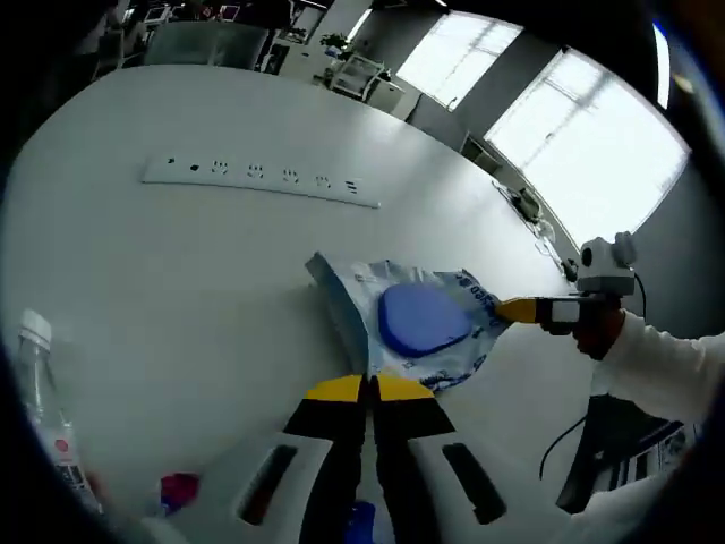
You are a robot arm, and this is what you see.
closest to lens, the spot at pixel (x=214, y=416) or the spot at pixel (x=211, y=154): spot at pixel (x=214, y=416)
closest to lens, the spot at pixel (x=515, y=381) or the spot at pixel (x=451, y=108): spot at pixel (x=515, y=381)
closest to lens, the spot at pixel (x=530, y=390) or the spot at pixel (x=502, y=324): spot at pixel (x=502, y=324)
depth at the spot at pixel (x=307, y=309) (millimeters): 173
